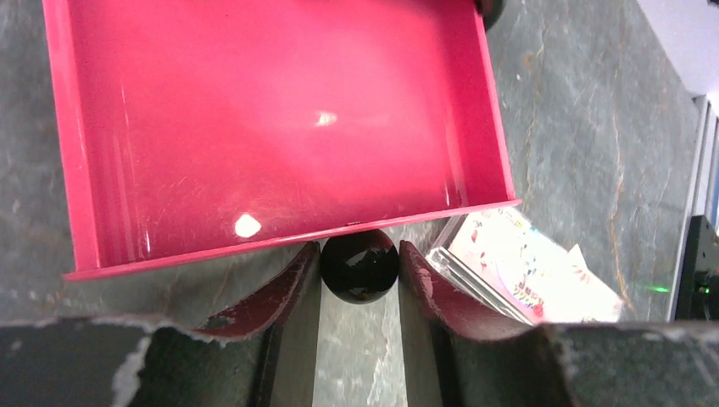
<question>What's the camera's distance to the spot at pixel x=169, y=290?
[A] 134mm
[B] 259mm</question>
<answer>A</answer>
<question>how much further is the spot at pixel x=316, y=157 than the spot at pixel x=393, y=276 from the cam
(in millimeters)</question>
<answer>28mm</answer>
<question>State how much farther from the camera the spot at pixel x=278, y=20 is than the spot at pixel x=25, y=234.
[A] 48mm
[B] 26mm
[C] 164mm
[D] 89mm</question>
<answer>A</answer>
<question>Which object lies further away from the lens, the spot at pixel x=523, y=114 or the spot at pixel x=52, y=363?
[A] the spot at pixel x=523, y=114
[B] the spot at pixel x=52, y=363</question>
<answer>A</answer>
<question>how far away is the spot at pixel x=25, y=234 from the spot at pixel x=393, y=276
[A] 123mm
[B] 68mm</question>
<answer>A</answer>
